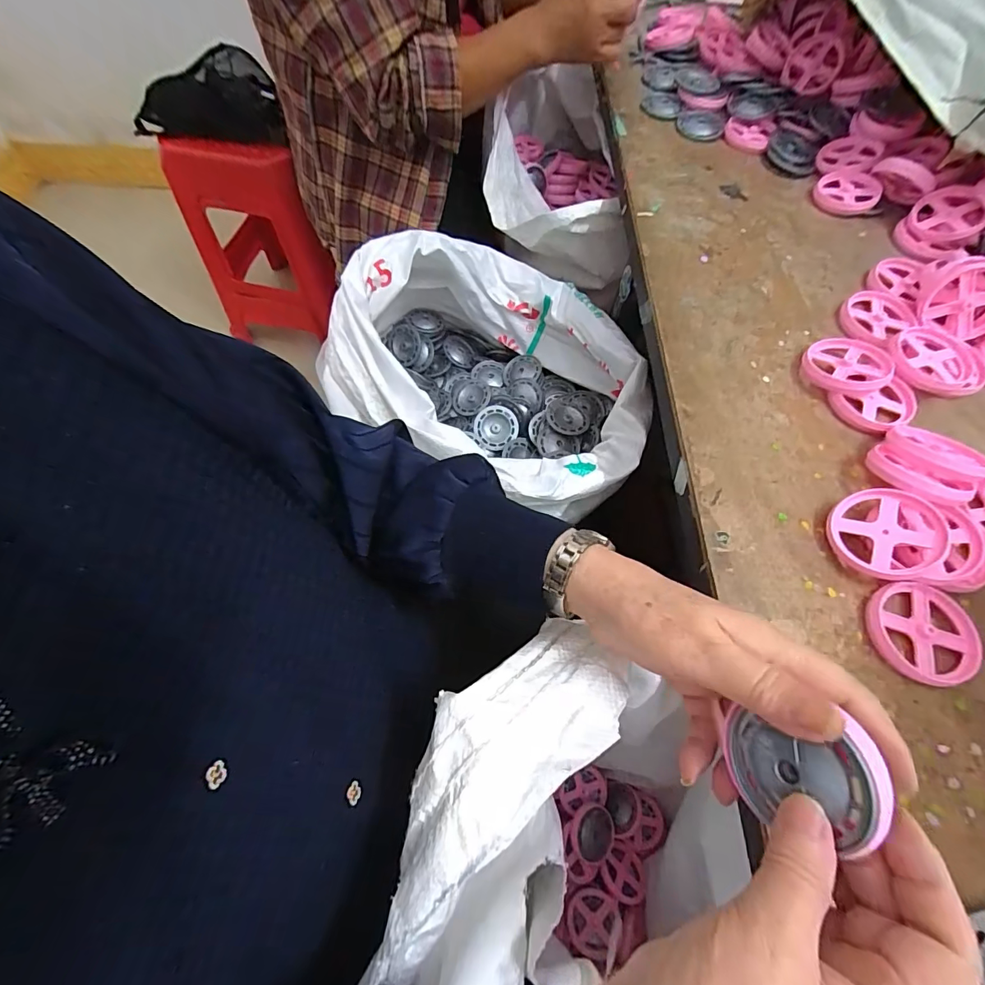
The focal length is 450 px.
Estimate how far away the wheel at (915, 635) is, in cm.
29.6
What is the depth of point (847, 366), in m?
0.384
